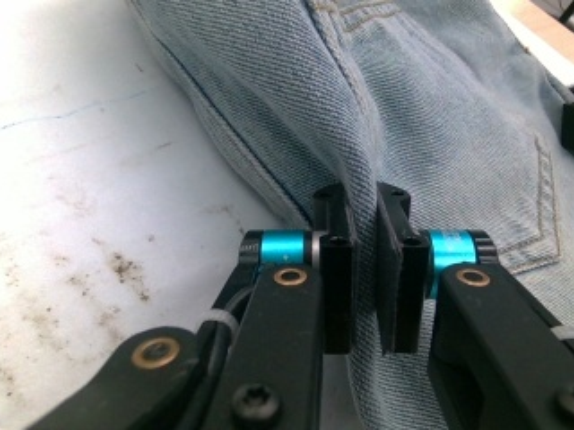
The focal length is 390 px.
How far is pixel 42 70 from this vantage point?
0.469 ft

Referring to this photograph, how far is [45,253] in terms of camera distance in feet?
0.357

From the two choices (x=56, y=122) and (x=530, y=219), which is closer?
(x=56, y=122)

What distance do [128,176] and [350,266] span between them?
8.2 centimetres

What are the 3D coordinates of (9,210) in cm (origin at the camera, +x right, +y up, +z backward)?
(-7.6, 0.1, -11.3)

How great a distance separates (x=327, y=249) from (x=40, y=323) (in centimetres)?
7.3

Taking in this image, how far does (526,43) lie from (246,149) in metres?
0.261

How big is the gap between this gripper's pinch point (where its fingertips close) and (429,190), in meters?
0.048

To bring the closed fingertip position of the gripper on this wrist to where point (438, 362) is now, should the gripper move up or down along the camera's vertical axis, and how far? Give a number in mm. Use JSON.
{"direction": "down", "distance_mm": 23}

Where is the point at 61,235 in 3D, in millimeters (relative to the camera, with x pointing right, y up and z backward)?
(-62, -6, -113)

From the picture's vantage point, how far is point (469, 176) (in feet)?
0.507

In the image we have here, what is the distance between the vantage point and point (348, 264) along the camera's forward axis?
80mm

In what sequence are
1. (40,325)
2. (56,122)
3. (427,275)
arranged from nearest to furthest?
(427,275) → (40,325) → (56,122)

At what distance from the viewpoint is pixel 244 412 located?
0.047 metres

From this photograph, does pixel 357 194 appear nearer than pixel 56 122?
Yes

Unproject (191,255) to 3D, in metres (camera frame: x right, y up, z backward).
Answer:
(-0.028, -0.012, -0.118)

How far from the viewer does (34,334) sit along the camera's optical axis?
9.8 cm

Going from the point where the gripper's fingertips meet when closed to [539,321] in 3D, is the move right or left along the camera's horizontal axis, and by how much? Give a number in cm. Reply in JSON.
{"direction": "right", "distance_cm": 1.9}

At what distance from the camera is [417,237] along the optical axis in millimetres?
78

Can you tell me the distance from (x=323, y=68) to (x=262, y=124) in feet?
0.084

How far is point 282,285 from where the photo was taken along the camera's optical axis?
0.070 meters

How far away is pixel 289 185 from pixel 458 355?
62 mm

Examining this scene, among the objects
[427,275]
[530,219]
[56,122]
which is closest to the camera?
[427,275]

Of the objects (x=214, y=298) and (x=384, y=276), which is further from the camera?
(x=214, y=298)

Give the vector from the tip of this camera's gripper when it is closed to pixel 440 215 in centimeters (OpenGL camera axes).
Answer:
(3.5, 0.6, -2.7)

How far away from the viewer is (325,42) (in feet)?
0.320
